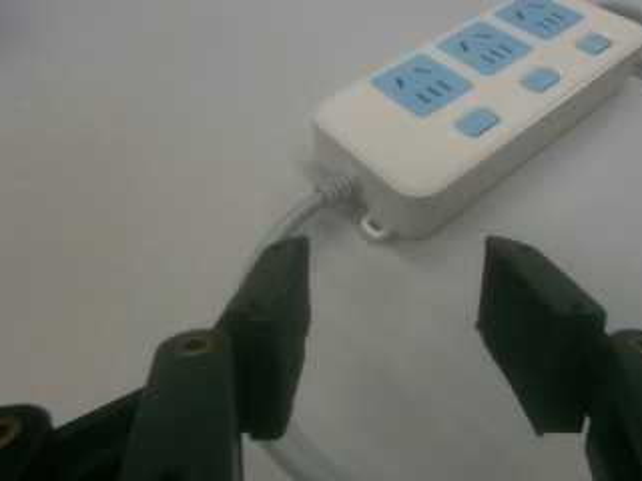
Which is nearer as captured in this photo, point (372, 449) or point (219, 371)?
point (219, 371)

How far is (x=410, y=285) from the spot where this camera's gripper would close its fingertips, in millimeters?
60

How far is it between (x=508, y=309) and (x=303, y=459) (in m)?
0.087

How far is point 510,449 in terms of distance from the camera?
0.133 m

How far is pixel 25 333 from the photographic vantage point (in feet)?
0.568

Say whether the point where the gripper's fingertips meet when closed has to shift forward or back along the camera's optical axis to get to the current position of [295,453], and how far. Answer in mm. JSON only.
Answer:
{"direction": "forward", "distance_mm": 27}

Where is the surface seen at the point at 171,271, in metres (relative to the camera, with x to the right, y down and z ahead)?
(-0.060, 0.013, 0.183)

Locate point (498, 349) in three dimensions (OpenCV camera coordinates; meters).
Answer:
(0.037, 0.023, 0.089)

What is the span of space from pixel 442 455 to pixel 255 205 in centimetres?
12.5

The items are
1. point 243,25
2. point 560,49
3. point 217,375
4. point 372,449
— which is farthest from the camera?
point 243,25

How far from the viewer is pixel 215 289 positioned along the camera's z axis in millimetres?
176

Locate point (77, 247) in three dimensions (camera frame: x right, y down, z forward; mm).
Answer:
(-103, 3, 194)

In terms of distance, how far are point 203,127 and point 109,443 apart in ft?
0.619

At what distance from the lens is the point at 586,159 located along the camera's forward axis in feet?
0.640

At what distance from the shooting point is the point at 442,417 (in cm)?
14.1

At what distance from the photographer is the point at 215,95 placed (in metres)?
0.244

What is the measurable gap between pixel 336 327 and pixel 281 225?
45mm

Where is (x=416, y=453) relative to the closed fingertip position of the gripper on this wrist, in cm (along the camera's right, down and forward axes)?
(1.2, 5.9, 2.4)

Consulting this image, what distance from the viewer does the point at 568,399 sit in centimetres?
7.0

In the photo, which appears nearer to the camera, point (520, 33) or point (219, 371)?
point (219, 371)

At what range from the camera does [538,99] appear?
0.178 meters

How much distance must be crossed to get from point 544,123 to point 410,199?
75mm

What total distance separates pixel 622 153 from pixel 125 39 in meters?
0.292

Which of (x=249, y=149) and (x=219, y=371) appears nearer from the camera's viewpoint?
(x=219, y=371)

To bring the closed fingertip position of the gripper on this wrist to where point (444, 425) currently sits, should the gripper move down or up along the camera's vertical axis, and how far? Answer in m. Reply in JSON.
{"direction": "down", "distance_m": 0.052}

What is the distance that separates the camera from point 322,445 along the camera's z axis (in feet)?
0.460

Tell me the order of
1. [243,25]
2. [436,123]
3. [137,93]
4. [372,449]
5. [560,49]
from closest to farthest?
[372,449]
[436,123]
[560,49]
[137,93]
[243,25]
